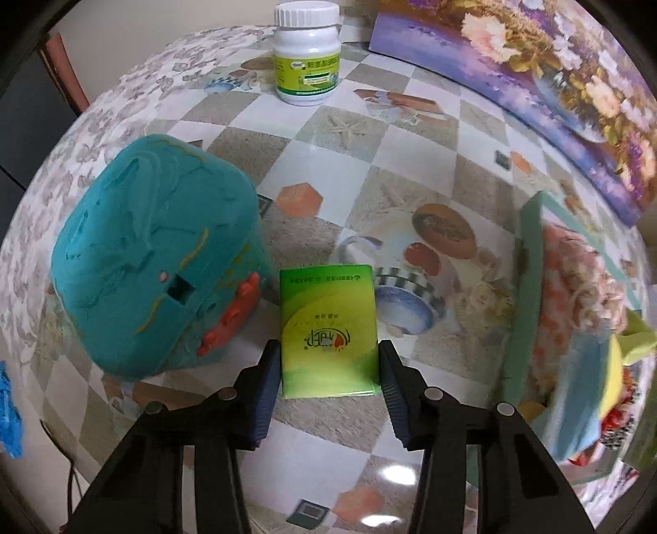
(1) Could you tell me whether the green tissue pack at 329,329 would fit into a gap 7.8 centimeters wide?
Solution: Yes.
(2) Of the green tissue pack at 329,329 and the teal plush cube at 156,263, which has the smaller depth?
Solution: Pretty sure it's the teal plush cube.
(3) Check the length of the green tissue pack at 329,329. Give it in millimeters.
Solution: Roughly 62 millimeters.
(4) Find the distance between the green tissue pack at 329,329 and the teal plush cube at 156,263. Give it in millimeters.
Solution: Close to 78 millimeters.
